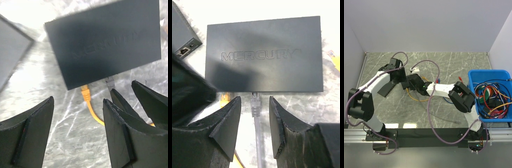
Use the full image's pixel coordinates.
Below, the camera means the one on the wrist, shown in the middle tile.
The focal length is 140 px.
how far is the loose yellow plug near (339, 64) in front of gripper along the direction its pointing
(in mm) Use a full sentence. Only counting the approach direction, the loose yellow plug near (339, 64) is forward of the fingertip plane by 41 mm.
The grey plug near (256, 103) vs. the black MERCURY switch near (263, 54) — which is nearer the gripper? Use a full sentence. Between the grey plug near (256, 103) and the black MERCURY switch near (263, 54), my fingertips are closest to the grey plug.
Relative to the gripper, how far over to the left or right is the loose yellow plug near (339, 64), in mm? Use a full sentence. The lateral move that lines the hand up with the loose yellow plug near (339, 64) is 100 mm right.
